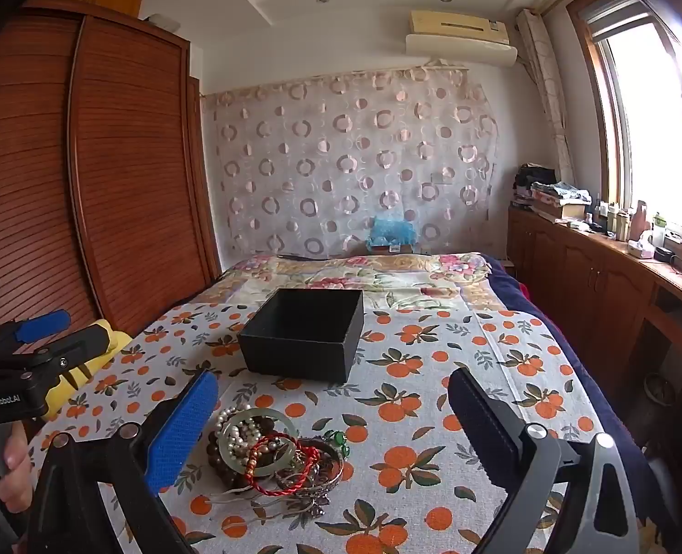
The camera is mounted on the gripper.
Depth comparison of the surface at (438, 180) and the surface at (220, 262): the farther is the surface at (220, 262).
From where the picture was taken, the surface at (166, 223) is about 3.6 feet away.
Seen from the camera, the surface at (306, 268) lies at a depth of 5.0 feet.
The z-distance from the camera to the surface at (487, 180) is 6.2 feet.
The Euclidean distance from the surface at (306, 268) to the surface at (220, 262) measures 4.3 feet.
